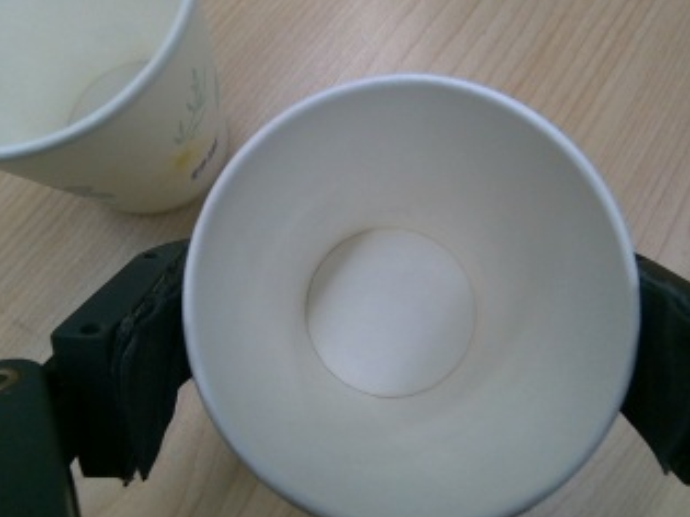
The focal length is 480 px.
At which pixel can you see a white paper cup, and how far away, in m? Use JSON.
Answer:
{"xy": [397, 316], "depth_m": 0.131}

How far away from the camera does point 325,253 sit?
13.3 cm

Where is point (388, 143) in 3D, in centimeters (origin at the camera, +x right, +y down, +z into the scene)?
(0.9, -2.3, 9.7)

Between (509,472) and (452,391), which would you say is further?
(452,391)

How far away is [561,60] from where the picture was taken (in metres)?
0.174

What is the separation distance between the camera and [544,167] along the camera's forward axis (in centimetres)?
8.5

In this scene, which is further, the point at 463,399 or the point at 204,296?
the point at 463,399

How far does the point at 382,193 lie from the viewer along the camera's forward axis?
11.4cm

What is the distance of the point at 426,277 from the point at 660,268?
0.059 m

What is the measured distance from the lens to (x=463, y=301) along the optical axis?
129 millimetres

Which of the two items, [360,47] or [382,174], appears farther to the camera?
[360,47]

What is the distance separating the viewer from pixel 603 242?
0.264 feet

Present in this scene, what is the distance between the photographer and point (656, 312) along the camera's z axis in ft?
0.249

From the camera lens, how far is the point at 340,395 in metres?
0.114

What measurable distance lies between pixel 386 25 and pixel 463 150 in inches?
3.95

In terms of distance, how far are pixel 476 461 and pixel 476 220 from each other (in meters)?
0.051

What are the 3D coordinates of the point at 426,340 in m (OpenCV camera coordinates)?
(0.022, 0.022, 0.129)

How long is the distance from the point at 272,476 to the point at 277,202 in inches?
1.98
